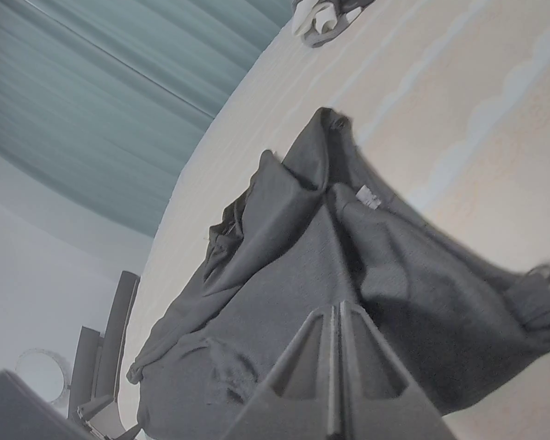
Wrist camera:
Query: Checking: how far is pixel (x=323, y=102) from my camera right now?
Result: 225 mm
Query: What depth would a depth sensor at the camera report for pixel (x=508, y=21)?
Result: 66 mm
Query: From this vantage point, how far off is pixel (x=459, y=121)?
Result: 89 mm
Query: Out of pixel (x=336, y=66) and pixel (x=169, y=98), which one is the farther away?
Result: Pixel (x=169, y=98)
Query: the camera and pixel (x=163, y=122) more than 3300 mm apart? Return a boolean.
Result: False
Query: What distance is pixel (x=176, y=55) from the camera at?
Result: 1359 mm
